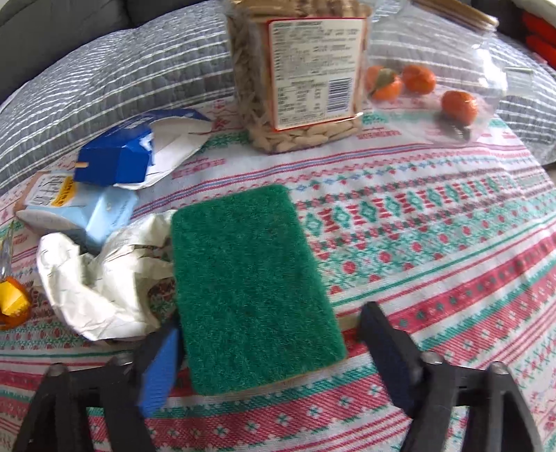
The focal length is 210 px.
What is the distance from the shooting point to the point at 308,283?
8.4 cm

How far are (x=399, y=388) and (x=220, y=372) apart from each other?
6.3 cm

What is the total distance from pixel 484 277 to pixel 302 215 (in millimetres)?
118

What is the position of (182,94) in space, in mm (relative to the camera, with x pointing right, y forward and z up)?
(-92, 190, 130)

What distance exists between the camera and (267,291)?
0.084 m

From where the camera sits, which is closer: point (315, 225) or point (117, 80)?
point (315, 225)

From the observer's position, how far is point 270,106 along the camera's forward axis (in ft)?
0.422

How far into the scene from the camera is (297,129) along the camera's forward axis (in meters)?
0.142

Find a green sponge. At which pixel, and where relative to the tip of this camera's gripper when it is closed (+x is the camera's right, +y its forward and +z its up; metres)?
[250,278], offset (-0.012, -0.043, 0.019)

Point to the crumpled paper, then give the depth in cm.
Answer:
[93,288], 8.5 cm

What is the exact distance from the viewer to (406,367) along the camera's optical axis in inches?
2.44

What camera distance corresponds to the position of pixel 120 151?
0.346 ft

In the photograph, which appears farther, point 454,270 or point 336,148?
point 336,148

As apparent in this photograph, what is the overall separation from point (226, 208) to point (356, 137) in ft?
0.358

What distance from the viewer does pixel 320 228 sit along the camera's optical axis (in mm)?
123

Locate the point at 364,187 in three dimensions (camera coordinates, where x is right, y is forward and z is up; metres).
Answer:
(0.050, 0.134, 0.025)

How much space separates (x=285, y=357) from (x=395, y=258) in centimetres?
7.5

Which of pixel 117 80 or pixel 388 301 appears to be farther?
pixel 117 80

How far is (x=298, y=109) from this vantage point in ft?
0.431
